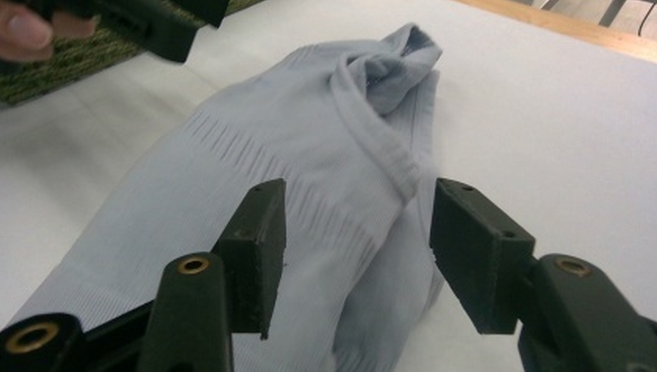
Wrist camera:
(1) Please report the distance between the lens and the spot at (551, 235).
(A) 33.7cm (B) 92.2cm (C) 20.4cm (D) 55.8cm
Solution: (C)
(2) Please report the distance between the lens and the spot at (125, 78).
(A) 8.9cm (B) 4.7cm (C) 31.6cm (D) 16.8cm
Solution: (C)
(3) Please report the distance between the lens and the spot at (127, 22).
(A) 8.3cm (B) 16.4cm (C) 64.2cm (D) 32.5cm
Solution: (B)
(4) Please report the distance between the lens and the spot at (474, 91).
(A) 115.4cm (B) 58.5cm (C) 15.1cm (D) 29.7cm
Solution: (D)
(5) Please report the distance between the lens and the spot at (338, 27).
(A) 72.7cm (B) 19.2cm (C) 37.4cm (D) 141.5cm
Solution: (C)
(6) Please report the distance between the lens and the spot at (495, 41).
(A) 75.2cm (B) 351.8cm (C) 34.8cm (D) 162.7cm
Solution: (C)
